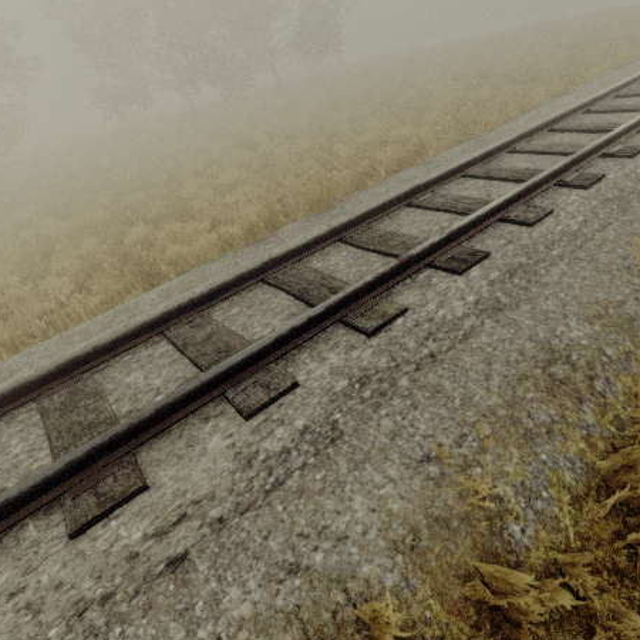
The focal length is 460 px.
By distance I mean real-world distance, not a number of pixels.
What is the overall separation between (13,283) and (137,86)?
25.8 metres

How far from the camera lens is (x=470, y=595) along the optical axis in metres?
2.36

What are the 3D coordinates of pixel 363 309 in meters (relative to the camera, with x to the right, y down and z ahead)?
(0.42, -0.10, 4.24)

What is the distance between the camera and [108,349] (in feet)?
15.7

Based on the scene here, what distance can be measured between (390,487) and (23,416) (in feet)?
11.3

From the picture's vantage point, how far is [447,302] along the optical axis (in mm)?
4098

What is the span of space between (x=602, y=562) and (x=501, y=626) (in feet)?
2.38

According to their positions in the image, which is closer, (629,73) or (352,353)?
(352,353)

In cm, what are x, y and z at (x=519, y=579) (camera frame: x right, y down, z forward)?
(101, 130, 223)

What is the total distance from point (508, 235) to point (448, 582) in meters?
3.65

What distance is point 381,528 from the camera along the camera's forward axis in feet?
8.66

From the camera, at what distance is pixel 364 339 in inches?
155

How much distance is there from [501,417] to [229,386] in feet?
6.90

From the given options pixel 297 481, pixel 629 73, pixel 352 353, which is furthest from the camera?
pixel 629 73

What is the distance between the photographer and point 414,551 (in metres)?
2.52

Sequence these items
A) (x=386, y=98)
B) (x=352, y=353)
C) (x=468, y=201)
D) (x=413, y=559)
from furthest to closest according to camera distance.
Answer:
(x=386, y=98), (x=468, y=201), (x=352, y=353), (x=413, y=559)

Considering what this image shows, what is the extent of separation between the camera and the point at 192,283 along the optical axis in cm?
641

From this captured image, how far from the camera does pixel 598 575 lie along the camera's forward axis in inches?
96.9

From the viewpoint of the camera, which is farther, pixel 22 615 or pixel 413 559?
pixel 22 615

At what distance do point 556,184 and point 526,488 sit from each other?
14.5 feet

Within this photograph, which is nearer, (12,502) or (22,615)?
(22,615)

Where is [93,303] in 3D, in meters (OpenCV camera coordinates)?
(-3.17, -0.25, 6.85)

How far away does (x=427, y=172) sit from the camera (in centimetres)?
803
